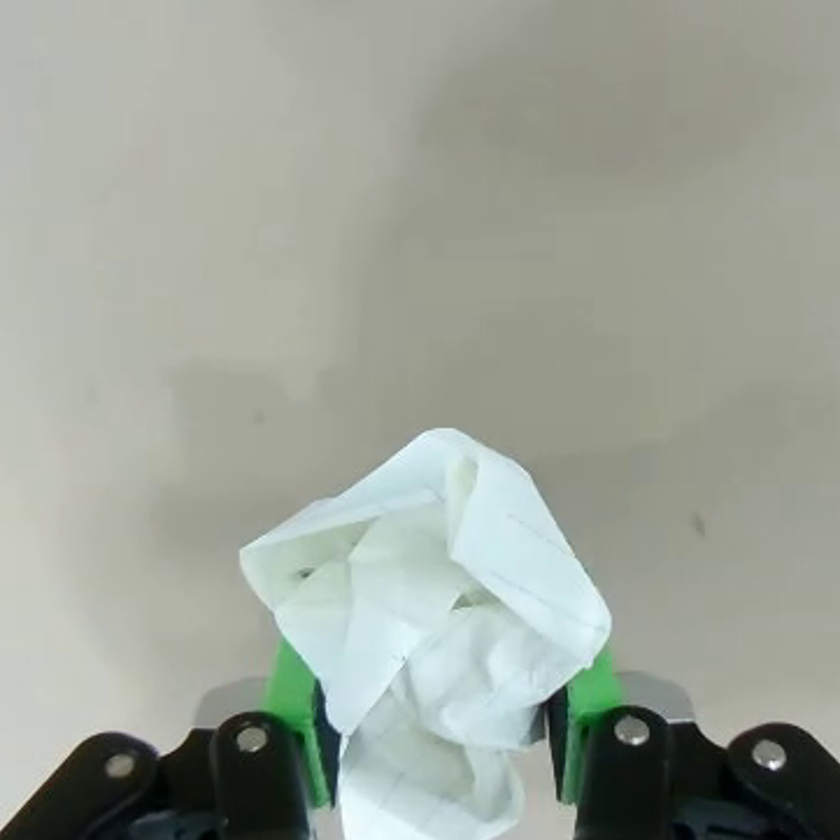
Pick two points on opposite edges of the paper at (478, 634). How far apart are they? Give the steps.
Real span ≈ 4.2 cm
Edges: (320, 679), (602, 600)
Span in the image = √((602 - 320)² + (679 - 600)²) = 293 px
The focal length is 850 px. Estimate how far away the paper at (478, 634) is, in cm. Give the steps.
Distance = focal length × real span / span in the image = 850 × 4.2 / 293 = 12.2 cm
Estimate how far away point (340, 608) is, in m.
0.117
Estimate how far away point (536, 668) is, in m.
0.117
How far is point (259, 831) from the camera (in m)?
0.082
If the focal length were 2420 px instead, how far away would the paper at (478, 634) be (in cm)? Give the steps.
Distance = focal length × real span / span in the image = 2420 × 4.2 / 293 = 34.7 cm
